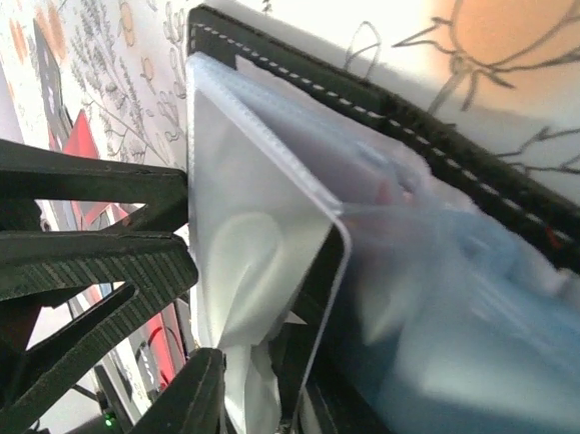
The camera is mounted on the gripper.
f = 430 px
Q1. The sleeve near [260, 202] or pixel [57, 177]: which one is farther away from the camera?
A: pixel [57, 177]
B: the sleeve near [260, 202]
A1. A

Q2. Pixel [208, 247] or pixel [341, 20]: which one is farther away from the camera?
A: pixel [208, 247]
B: pixel [341, 20]
A2. A

Q3. Distance of pixel [291, 65] from the lens?
A: 38 mm
B: 107 mm
C: 76 mm
D: 53 mm
A3. C

Q4. Checking: how far is pixel [291, 110] from my camera right now?
A: 75 mm
B: 196 mm
C: 122 mm
A4. A

Q5. is the camera less than 31 mm away from pixel [344, 171]
A: No
B: Yes
A5. A

Q6. the depth at pixel [400, 118]?
A: 32 mm
B: 62 mm
A6. B

